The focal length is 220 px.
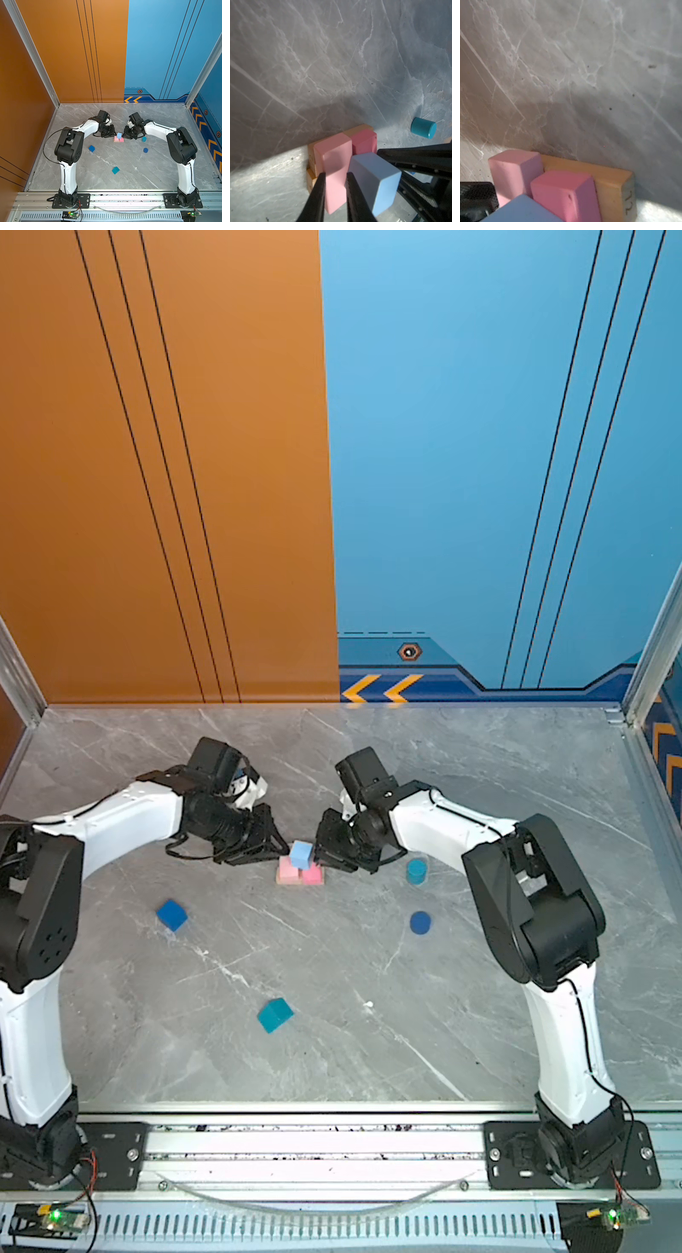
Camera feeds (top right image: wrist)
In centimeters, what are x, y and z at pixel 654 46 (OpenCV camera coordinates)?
(3.2, -2.3, 8.6)

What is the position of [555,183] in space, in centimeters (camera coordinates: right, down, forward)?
(-0.7, 3.1, 9.7)

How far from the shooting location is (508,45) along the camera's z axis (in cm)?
13.9

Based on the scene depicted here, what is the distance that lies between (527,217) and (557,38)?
3.19 inches

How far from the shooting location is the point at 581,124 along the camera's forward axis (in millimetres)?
116

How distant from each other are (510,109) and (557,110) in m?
0.042

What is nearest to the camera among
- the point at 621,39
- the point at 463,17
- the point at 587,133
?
the point at 621,39

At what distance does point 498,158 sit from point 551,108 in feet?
0.128

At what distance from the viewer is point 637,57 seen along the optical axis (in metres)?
0.091

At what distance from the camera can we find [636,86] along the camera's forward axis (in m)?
0.093

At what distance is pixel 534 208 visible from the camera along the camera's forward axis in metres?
0.100

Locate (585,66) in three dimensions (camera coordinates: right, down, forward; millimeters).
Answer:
(7, -20, 108)

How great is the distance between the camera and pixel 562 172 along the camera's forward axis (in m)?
0.108

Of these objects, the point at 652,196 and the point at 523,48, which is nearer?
the point at 652,196

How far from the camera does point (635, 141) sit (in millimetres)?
99

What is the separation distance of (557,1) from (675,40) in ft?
0.192

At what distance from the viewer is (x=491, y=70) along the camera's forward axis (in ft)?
0.511

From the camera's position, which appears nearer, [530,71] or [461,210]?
[461,210]

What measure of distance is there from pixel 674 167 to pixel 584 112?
4.9cm

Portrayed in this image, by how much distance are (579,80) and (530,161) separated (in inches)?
1.80

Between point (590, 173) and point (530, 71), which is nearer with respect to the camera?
point (590, 173)

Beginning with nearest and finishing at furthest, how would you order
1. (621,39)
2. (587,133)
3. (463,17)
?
(621,39), (587,133), (463,17)

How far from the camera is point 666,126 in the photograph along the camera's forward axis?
0.291 feet
